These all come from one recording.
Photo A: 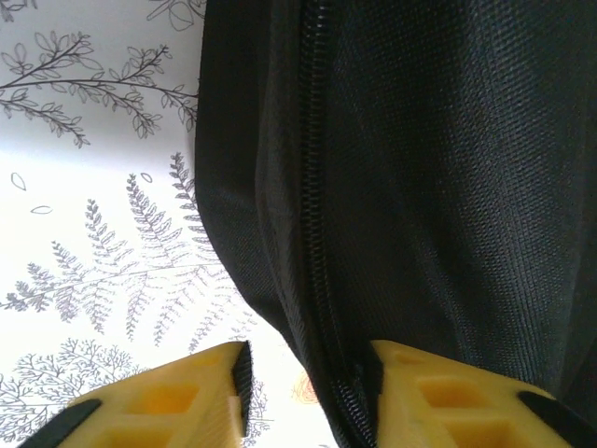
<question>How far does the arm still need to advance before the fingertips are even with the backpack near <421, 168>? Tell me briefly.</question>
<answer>Close to 15 mm.</answer>
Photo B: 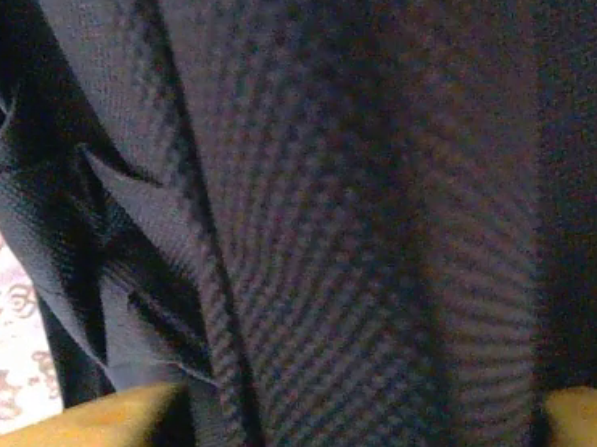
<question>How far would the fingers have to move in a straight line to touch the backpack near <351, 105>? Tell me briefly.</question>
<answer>About 58 mm straight-line.</answer>
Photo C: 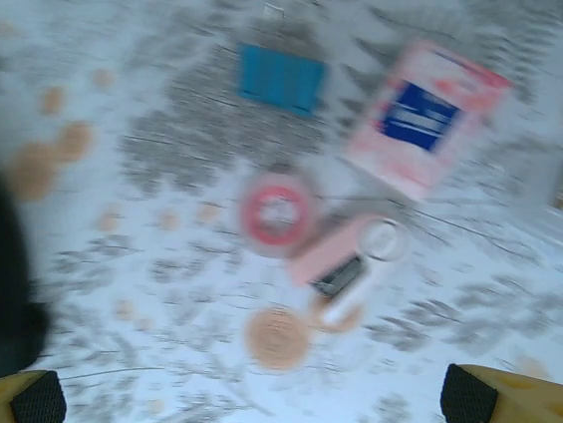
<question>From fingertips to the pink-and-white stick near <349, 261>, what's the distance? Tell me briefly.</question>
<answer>About 127 mm straight-line.</answer>
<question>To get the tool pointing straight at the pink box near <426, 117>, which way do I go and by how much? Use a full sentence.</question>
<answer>The move is 91 mm to the right and 45 mm up.</answer>
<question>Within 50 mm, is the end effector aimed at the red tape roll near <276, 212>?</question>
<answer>yes</answer>
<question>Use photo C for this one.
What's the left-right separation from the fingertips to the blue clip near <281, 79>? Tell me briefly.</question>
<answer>Just about 21 mm to the right.</answer>
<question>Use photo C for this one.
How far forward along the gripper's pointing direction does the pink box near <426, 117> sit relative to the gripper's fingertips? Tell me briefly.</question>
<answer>133 mm or so.</answer>
